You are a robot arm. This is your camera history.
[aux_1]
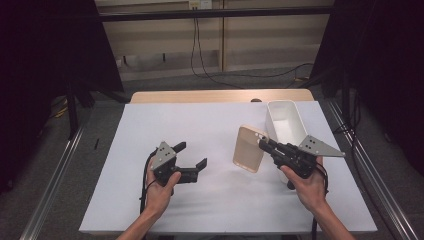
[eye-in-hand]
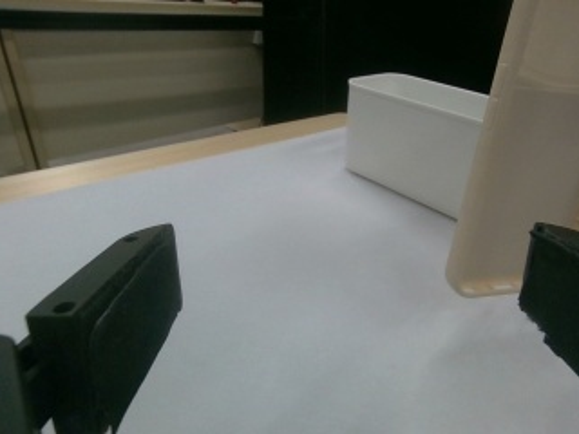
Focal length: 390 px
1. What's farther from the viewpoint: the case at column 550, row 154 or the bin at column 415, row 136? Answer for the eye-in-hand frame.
the bin
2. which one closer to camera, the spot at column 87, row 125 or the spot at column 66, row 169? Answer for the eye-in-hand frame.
the spot at column 66, row 169
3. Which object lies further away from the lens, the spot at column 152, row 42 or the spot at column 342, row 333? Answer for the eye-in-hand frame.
the spot at column 152, row 42
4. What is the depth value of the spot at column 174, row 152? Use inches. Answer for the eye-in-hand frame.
about 19.1 in
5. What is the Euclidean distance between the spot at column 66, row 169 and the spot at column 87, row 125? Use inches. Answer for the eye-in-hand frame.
about 42.9 in
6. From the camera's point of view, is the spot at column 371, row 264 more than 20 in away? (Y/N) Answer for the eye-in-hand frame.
N
